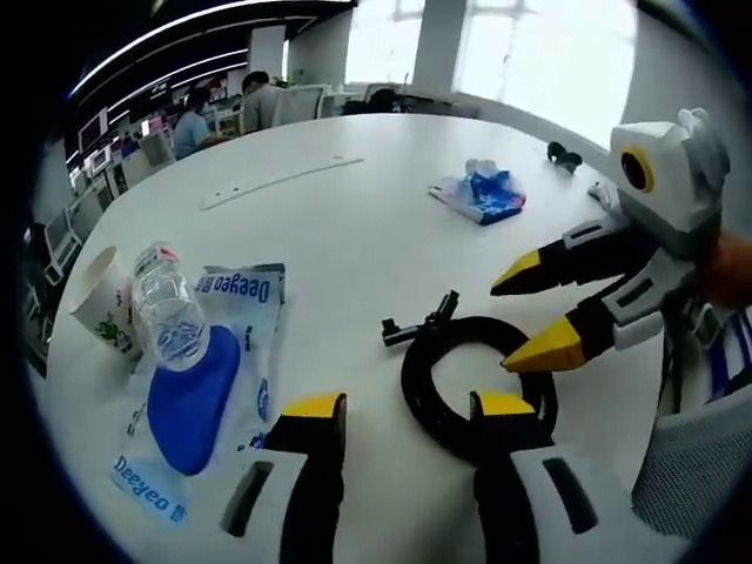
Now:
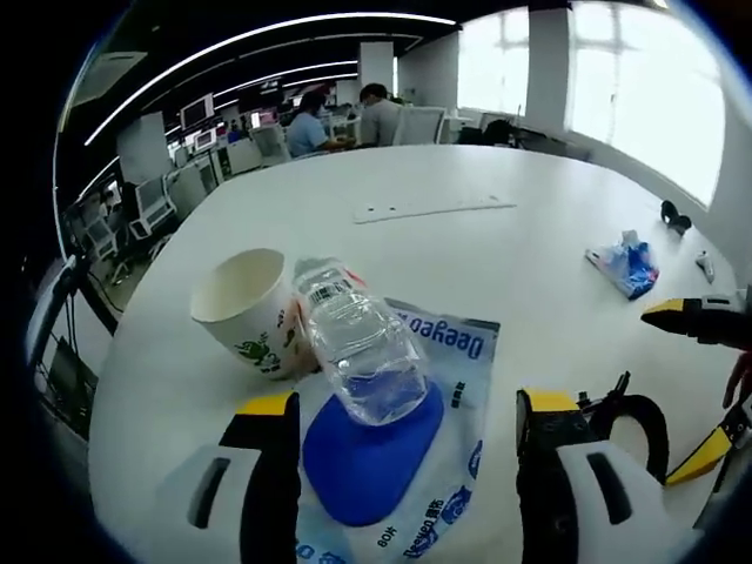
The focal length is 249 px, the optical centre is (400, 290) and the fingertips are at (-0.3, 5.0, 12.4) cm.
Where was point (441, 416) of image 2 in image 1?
[237, 360]
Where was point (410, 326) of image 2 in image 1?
[215, 285]
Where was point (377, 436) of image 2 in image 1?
[190, 385]
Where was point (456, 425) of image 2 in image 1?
[250, 367]
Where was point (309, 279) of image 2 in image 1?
[138, 262]
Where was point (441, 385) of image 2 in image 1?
[236, 332]
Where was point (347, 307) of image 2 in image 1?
[152, 274]
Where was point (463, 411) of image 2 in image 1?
[253, 353]
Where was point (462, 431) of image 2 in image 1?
[253, 372]
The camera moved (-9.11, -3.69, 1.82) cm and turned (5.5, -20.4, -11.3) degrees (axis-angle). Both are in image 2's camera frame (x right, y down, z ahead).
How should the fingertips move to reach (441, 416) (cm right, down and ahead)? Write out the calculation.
Match in image 1: (237, 360)
Lens distortion: too large to triangulate
Depth by eye ≈ 14.3 cm
Right of the camera ≈ 2.6 cm
Down from the camera ≈ 8.1 cm
From the fingertips = (right, down, depth) - fingertips = (2.6, 8.1, 14.3) - (-0.3, 5.0, 12.4) = (2.9, 3.1, 1.9) cm
Between the fingers? no
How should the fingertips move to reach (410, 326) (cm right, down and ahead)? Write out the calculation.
Match in image 1: (215, 285)
Lens distortion: too large to triangulate
Depth by eye ≈ 18.9 cm
Right of the camera = (x - centre x) × depth / focal length = (410 - 400) × 18.9 / 249 = 0.8 cm
Down from the camera = (y - centre y) × depth / focal length = (326 - 290) × 18.9 / 249 = 2.7 cm
From the fingertips = (right, down, depth) - fingertips = (0.8, 2.7, 18.9) - (-0.3, 5.0, 12.4) = (1.1, -2.3, 6.5) cm
Between the fingers? no
